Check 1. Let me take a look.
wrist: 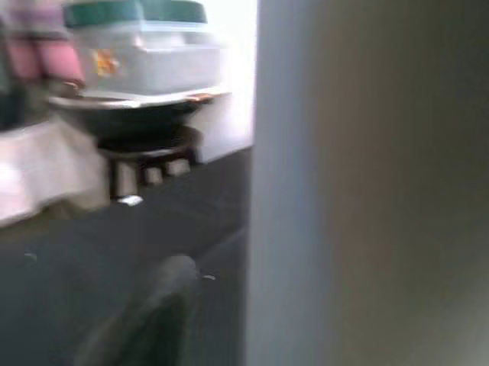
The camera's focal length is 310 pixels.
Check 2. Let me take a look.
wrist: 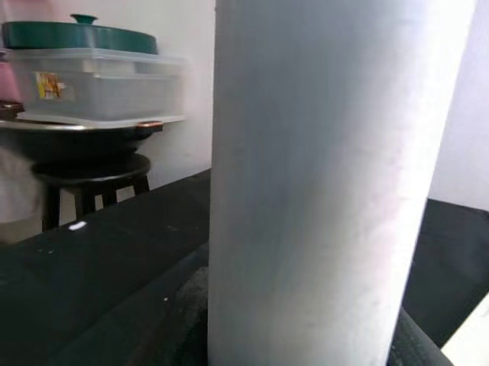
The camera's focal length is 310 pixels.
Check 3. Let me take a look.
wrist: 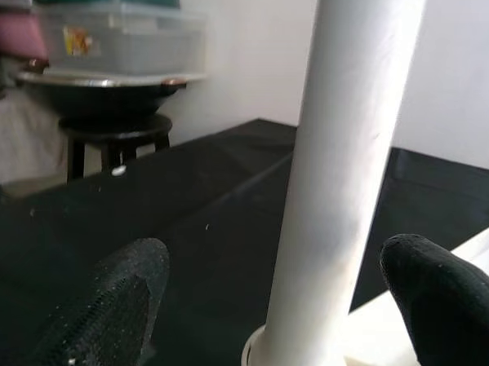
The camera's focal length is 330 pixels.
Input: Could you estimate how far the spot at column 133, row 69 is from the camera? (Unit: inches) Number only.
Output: 29.5
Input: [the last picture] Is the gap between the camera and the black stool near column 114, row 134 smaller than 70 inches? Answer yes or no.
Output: yes
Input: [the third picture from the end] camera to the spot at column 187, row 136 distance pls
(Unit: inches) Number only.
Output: 31.7
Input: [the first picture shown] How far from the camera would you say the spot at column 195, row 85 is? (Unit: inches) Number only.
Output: 29.0
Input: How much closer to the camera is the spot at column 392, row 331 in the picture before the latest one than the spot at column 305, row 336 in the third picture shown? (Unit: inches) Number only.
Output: 2.1
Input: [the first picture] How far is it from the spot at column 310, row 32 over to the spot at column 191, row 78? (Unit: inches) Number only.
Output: 20.7
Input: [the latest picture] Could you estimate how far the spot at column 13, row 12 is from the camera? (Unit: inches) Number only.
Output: 33.1
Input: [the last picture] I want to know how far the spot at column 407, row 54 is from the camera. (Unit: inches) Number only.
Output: 3.7
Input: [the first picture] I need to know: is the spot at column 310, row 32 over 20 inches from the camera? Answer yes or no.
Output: no
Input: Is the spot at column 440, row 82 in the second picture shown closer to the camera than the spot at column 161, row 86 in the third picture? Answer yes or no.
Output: yes
